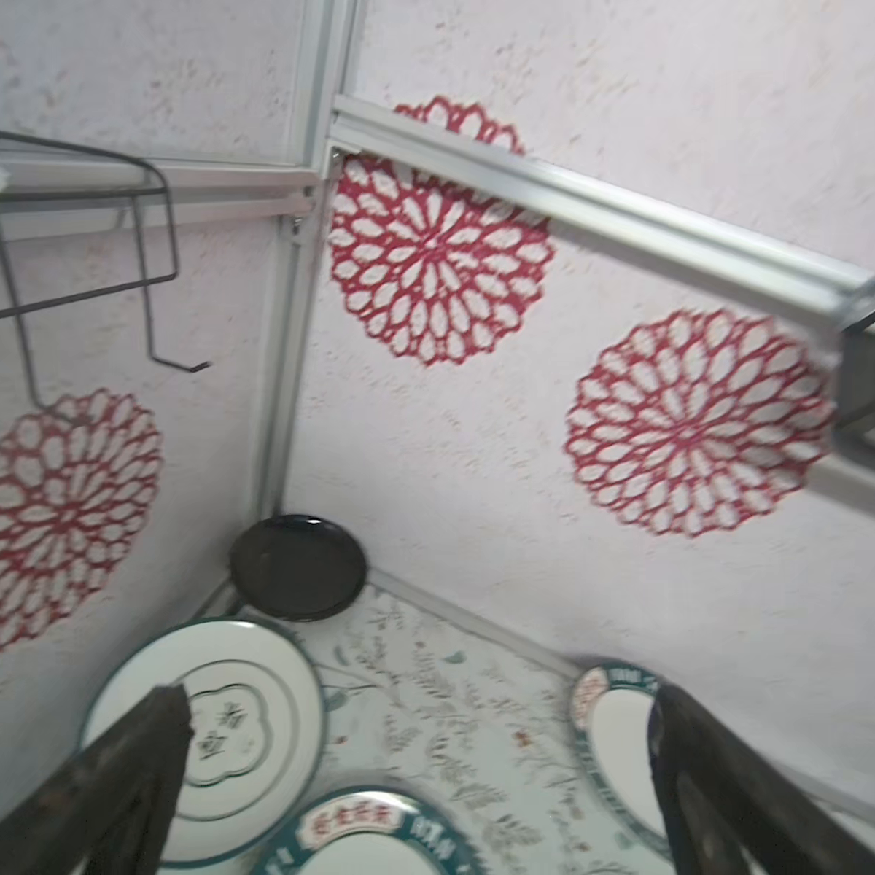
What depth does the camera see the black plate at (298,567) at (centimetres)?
53.0 centimetres
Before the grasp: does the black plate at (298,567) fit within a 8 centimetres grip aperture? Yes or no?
no
